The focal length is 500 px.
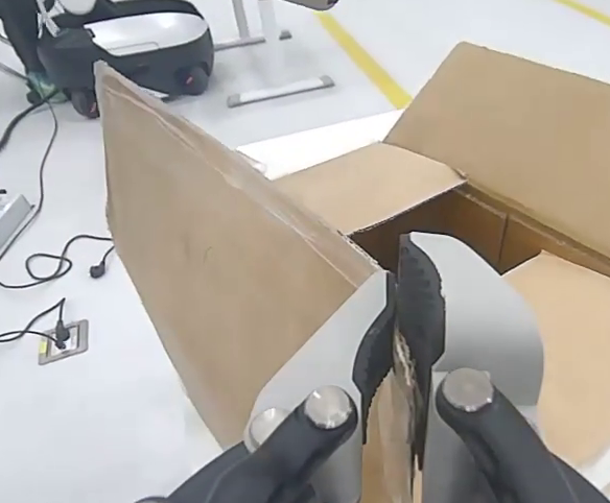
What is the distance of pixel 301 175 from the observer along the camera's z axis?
0.430 m

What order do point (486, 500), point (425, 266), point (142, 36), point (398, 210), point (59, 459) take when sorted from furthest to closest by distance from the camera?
point (142, 36), point (59, 459), point (398, 210), point (425, 266), point (486, 500)

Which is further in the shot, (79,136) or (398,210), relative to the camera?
(79,136)

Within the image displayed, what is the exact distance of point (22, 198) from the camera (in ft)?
5.808

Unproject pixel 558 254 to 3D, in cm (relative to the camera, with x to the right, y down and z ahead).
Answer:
(16.7, 0.3, 31.6)

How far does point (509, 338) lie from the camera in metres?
0.092

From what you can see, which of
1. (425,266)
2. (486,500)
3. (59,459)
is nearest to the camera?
(486,500)

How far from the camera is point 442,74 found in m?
0.429

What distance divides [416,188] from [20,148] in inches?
85.25

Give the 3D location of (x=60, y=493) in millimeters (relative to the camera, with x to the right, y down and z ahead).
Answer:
(-492, 487, 1063)

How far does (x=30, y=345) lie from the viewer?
1.372m

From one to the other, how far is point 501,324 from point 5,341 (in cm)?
154.6

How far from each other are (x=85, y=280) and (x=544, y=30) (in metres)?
2.489

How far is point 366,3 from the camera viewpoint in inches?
121.31

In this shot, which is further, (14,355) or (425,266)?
(14,355)

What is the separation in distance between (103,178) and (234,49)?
1.185 metres

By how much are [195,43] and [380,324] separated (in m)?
2.354

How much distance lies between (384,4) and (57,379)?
2729 mm

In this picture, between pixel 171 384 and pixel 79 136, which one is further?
pixel 79 136

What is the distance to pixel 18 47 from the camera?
7.637 ft

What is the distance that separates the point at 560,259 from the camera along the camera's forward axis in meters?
0.302

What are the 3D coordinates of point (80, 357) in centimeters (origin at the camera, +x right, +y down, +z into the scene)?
(-54.5, 26.5, 131.6)

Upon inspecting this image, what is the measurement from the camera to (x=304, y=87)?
2305mm
